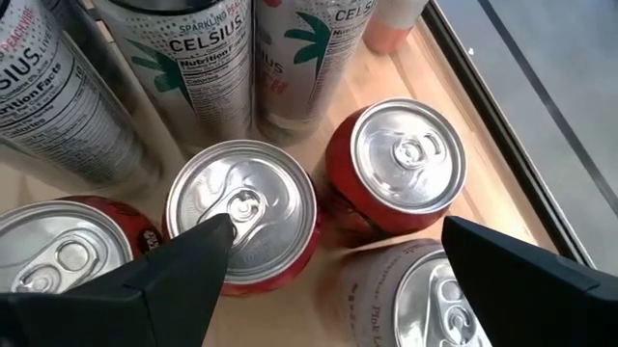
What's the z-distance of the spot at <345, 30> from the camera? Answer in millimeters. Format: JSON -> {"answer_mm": 135}
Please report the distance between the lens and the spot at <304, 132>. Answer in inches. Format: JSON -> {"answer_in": 9.3}
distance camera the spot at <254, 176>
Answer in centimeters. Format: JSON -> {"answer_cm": 11.8}
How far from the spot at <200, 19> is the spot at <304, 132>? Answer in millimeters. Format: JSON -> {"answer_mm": 140}
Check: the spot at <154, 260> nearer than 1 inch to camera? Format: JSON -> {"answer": false}
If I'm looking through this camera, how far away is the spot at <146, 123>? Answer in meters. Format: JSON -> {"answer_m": 0.242}
